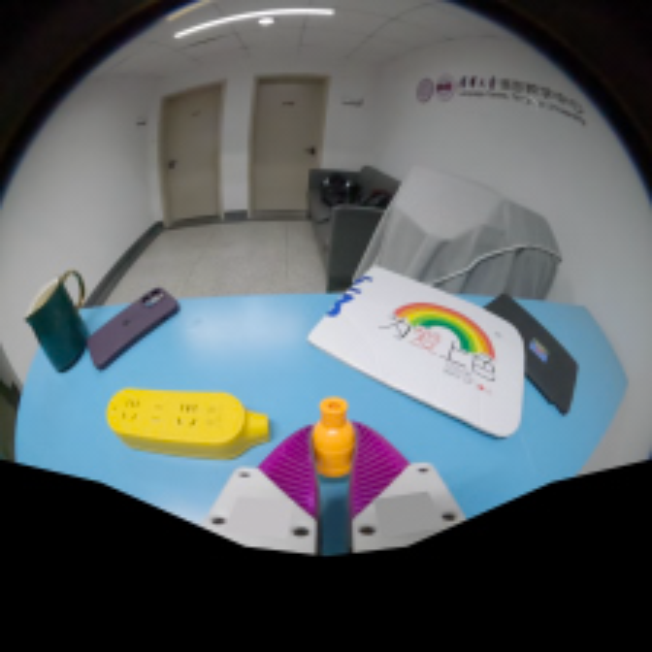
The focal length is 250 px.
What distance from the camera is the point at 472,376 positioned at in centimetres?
27.0

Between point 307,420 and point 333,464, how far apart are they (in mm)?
107

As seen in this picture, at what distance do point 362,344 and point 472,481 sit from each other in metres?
0.208

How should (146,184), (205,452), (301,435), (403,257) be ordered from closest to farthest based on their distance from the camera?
(301,435)
(205,452)
(403,257)
(146,184)

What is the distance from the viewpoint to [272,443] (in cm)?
21.2

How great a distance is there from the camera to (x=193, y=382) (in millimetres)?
249

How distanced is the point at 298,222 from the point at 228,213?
94.5 centimetres

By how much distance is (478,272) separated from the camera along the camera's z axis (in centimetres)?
64.5

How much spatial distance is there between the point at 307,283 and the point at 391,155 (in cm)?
172.0

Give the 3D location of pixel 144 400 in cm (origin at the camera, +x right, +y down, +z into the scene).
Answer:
(-17.5, 7.2, 18.9)

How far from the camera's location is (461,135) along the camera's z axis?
114.4 cm

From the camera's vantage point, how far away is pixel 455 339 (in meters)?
0.317

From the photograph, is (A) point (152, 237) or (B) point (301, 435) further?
(A) point (152, 237)

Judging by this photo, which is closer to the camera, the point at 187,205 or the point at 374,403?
the point at 374,403

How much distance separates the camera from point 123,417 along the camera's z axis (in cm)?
16.8

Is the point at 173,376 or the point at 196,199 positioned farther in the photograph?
the point at 196,199

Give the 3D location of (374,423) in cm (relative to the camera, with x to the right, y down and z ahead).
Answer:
(4.7, 9.8, 23.7)

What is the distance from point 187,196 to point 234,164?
818 mm

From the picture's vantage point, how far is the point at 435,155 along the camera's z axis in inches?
59.09

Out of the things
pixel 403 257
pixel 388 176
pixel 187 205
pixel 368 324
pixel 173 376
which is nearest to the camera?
pixel 173 376

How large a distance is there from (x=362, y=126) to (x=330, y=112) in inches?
17.96

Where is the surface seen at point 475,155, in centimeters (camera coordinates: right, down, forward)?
(91.8, -104.2, 108.3)

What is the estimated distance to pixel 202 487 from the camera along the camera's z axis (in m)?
0.167
